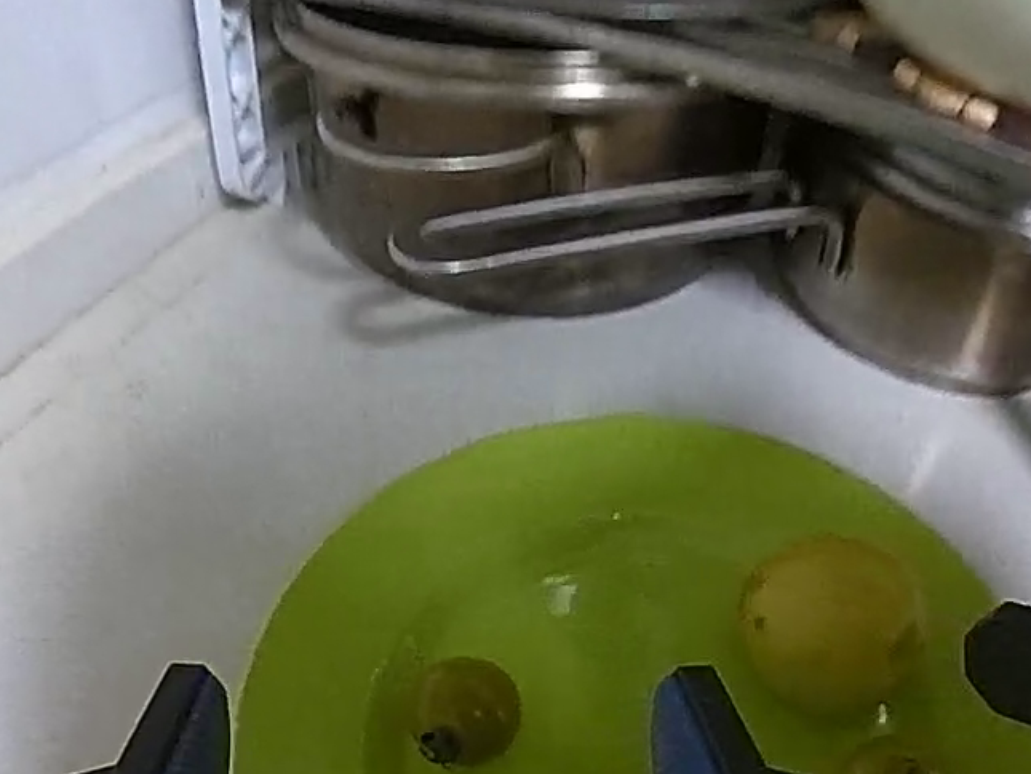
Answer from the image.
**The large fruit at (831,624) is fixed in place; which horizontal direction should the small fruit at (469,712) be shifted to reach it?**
right

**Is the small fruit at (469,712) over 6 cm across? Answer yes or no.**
no

